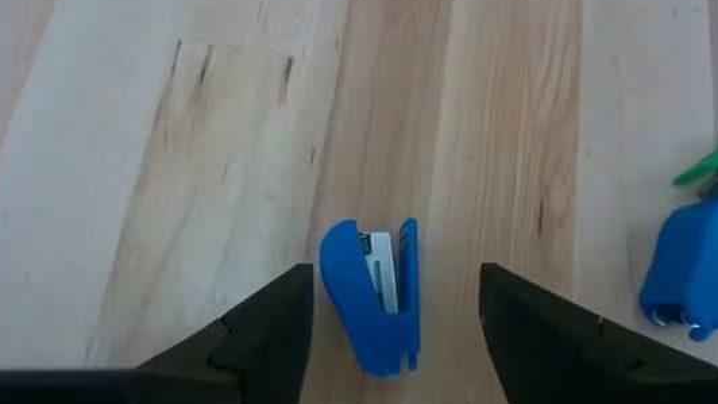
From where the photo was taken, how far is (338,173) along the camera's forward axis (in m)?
0.131

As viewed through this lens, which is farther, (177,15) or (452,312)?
(177,15)

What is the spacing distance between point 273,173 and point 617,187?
10.4cm

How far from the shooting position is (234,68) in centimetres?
13.9

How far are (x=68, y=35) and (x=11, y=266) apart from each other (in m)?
0.075

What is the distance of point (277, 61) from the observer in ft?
0.460

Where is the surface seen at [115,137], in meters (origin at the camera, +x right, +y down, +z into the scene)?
(-0.075, -0.020, 0.133)

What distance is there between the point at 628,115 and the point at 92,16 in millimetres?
177

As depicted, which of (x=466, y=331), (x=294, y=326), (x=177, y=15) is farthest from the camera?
(x=177, y=15)

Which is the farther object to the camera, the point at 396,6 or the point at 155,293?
the point at 396,6

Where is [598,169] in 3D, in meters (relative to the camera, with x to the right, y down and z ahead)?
(0.074, -0.010, 0.133)

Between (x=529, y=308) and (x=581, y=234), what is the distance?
2.36 inches

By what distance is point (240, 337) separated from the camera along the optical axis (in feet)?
0.221

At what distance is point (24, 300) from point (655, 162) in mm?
190

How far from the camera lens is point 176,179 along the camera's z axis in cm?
13.0

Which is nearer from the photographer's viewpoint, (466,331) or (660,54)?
(466,331)

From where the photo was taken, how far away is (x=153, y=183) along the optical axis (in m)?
0.130

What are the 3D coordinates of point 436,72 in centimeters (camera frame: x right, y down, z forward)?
(2.5, -4.2, 14.0)

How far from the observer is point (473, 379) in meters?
0.118

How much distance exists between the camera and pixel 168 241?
12.6 cm

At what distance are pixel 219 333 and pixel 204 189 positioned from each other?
70 millimetres

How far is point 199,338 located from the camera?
0.067m

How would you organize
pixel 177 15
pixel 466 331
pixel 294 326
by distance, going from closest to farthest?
pixel 294 326 < pixel 466 331 < pixel 177 15
